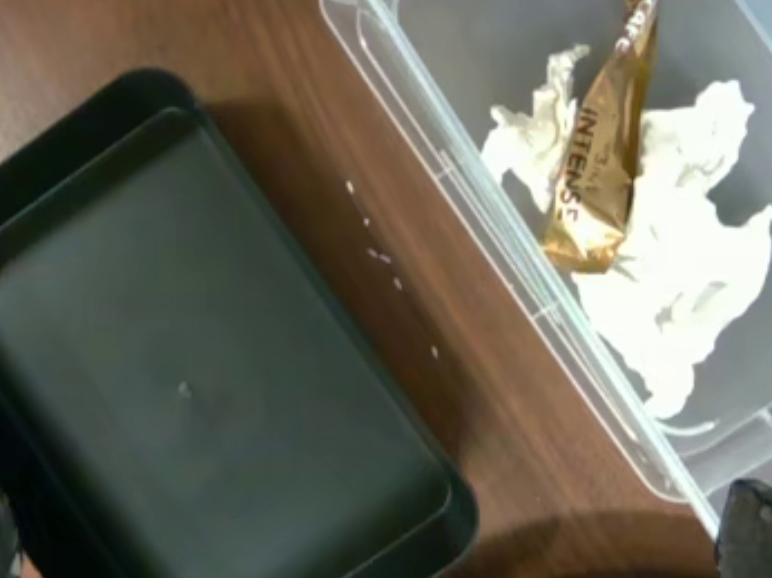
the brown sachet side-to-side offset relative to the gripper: 9.6 centimeters right
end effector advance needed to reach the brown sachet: 23.6 centimeters
